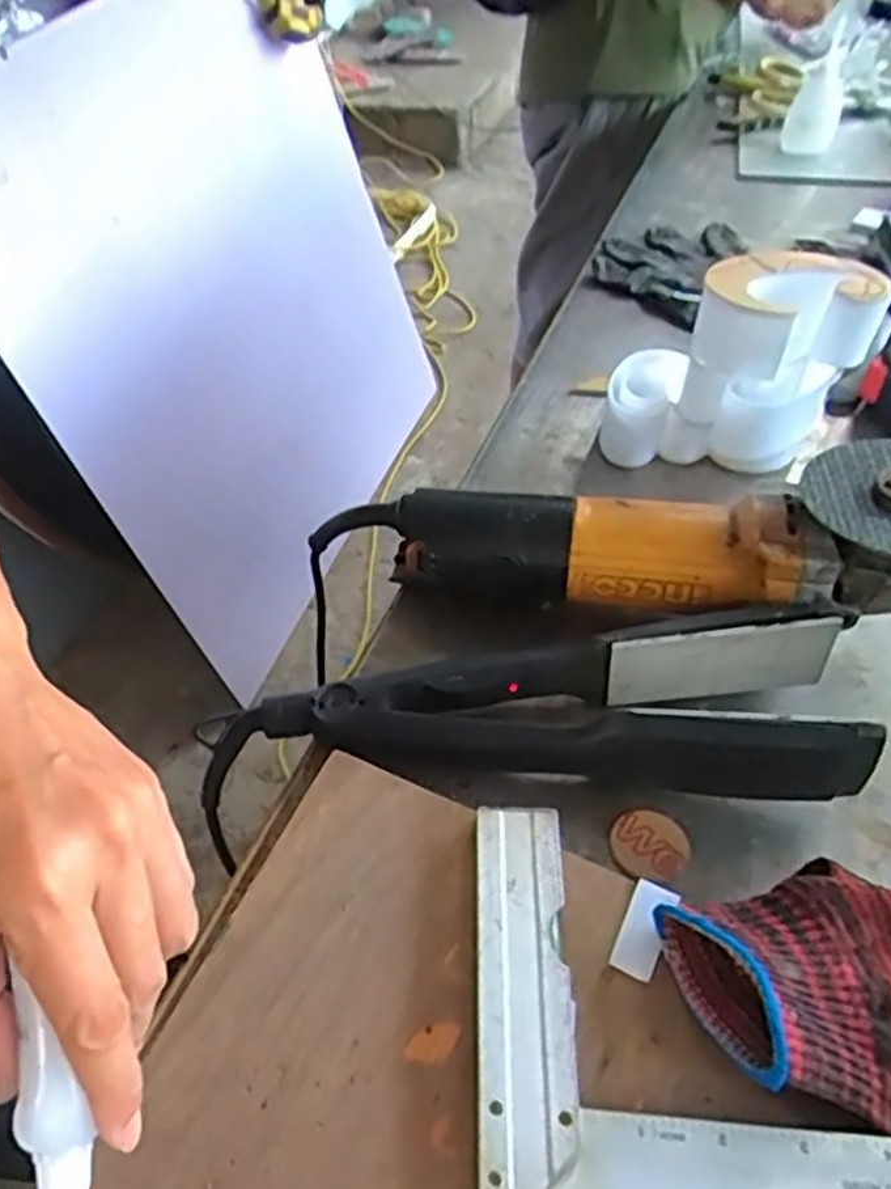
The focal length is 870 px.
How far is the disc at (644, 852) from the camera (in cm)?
39.1
